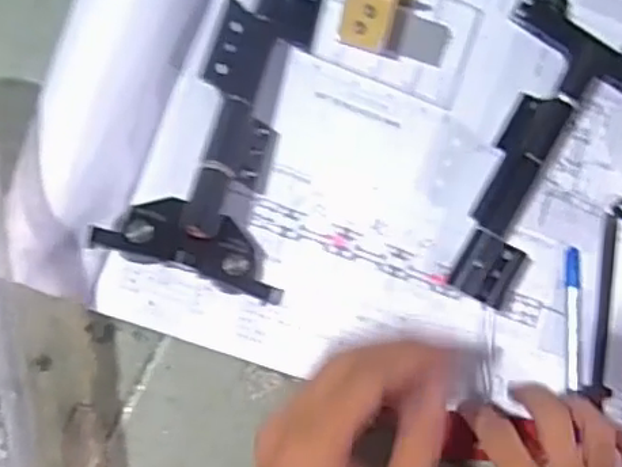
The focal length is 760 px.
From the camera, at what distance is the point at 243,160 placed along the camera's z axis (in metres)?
0.453

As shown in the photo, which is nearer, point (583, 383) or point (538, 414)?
point (538, 414)

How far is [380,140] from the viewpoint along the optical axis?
1.591 ft

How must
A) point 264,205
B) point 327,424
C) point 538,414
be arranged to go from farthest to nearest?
1. point 264,205
2. point 538,414
3. point 327,424

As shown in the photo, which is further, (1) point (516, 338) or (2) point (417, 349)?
(1) point (516, 338)

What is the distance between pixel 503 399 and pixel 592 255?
0.113 meters

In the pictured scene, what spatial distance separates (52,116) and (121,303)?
4.33 inches

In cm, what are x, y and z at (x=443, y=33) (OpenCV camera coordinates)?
(8.5, -12.5, 49.3)

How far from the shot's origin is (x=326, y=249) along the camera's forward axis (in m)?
0.476

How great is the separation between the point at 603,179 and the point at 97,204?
0.319 meters

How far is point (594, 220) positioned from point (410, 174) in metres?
0.127

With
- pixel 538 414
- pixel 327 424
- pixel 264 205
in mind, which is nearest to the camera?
pixel 327 424

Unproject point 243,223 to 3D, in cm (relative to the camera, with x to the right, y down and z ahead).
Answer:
(-4.0, -0.5, 47.2)

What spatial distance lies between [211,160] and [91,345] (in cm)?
13.1

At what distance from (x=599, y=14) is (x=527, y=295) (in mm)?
189

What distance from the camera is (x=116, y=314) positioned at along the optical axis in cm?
45.8

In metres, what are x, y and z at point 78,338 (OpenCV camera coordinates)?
(-0.136, 0.064, 0.461)

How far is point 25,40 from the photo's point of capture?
477 mm

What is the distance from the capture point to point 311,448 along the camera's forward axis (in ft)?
1.006

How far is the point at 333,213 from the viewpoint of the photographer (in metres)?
0.479

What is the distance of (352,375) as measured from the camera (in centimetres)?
31.7

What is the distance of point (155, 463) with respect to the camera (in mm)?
459

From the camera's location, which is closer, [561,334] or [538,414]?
[538,414]
